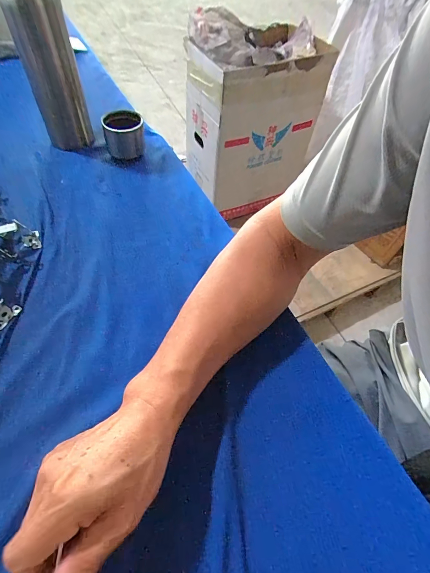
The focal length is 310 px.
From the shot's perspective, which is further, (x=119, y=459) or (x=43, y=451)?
(x=43, y=451)

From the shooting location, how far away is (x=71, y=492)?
169mm

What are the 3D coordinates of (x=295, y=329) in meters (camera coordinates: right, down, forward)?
(0.085, 0.048, 0.342)

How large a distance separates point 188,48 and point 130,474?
119.4cm

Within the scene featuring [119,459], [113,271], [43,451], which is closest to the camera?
[119,459]

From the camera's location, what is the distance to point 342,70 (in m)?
1.27

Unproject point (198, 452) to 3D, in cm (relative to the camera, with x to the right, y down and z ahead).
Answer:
(-1.6, 15.8, 27.7)

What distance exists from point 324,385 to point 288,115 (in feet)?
3.29

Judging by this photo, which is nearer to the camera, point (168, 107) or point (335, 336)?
point (335, 336)

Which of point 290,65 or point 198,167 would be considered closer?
point 290,65

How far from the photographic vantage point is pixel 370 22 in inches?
47.34

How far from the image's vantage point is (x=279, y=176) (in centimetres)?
127.0

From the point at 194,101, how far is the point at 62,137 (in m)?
0.71

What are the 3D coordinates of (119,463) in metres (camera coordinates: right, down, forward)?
(-0.065, 0.119, 0.192)

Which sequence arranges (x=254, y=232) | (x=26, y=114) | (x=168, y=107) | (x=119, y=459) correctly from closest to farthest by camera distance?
(x=119, y=459) → (x=254, y=232) → (x=26, y=114) → (x=168, y=107)

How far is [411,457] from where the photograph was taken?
326 millimetres

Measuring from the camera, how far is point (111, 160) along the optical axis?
502 millimetres

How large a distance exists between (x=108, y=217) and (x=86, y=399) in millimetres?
257

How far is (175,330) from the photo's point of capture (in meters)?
0.28

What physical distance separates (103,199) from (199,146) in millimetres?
868

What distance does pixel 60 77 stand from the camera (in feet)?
1.55

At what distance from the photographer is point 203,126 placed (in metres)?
1.11

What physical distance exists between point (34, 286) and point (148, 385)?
207 millimetres
